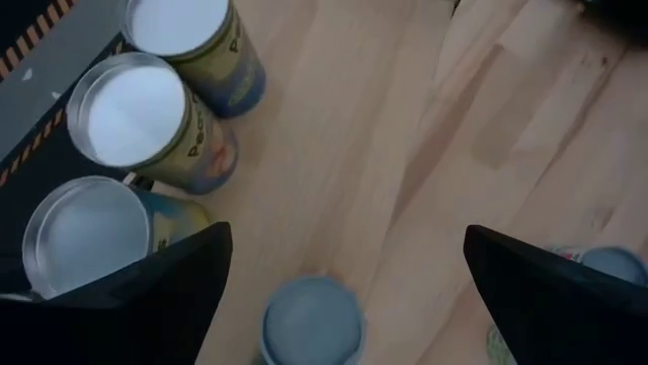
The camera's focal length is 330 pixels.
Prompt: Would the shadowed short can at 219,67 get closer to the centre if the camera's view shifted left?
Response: Yes

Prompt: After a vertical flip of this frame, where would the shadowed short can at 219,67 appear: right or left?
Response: Left

